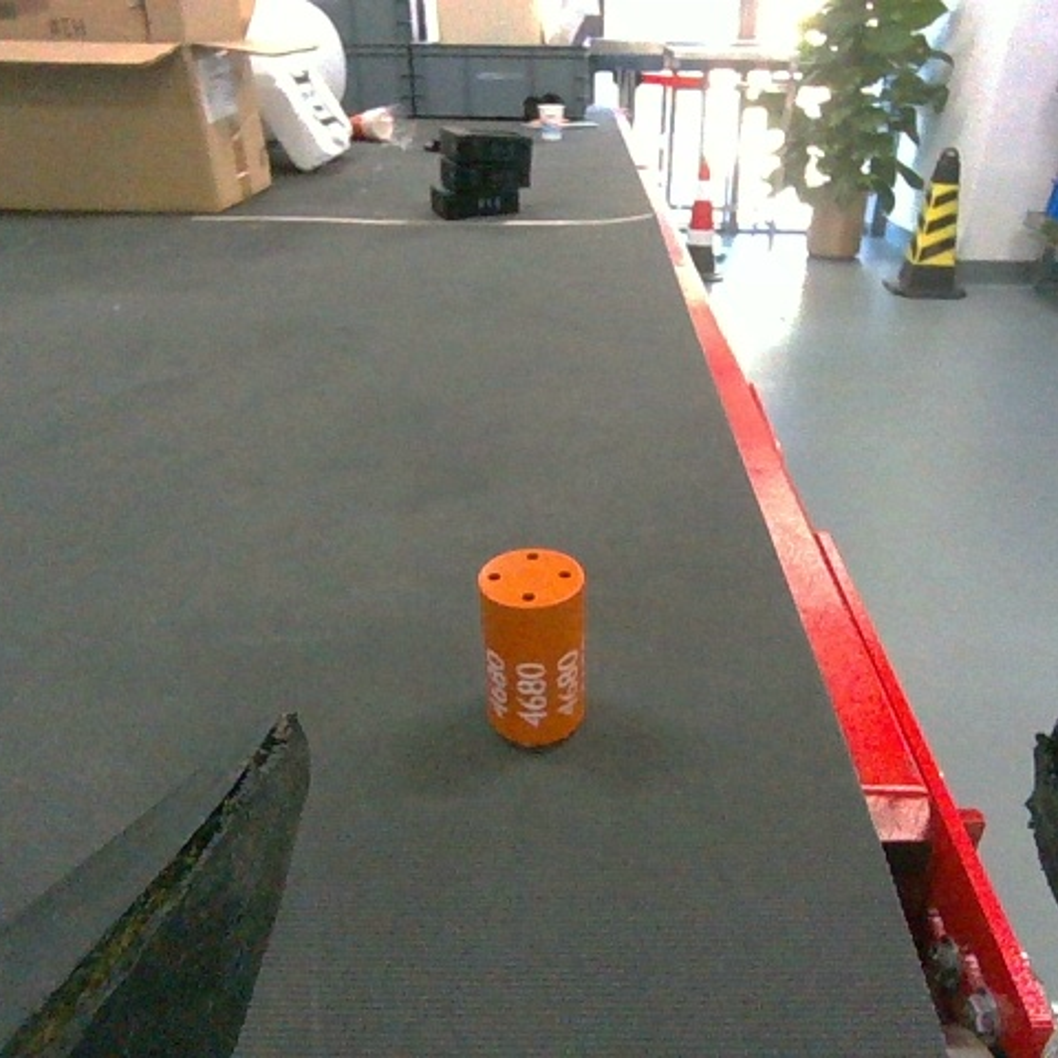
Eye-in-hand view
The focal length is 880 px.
Measure the width of the orange cap from the image. -> roughly 4.2 cm
How long does the orange cap measure from end to end? -> roughly 8.8 cm
the depth at the orange cap? -> roughly 36.1 cm
